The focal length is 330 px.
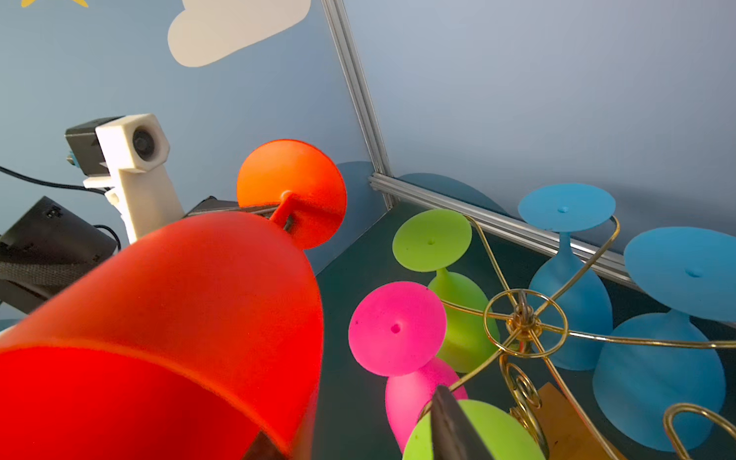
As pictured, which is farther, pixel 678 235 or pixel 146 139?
pixel 678 235

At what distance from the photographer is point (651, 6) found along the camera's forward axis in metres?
0.37

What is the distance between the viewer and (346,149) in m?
0.91

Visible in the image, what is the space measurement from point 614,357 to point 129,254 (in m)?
0.38

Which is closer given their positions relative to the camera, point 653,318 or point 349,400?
point 653,318

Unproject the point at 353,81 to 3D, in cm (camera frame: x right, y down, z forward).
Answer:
(-3.8, -35.3, 83.4)

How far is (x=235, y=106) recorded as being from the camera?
2.283 ft

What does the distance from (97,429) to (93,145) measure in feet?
0.63

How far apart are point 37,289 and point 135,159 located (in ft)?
0.49

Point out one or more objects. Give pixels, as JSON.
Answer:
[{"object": "wine glass rack", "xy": [522, 322]}, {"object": "pink glass", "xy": [397, 329]}]

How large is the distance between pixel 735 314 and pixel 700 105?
0.31 m

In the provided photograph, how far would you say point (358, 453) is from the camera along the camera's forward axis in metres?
0.53

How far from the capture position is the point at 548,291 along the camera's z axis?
1.159ft

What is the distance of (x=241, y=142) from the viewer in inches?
28.58

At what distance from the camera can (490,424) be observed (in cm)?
19.1

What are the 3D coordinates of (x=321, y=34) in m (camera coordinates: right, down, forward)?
(-0.109, -0.429, 0.767)

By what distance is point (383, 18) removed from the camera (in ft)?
2.22

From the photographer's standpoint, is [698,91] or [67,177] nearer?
[698,91]
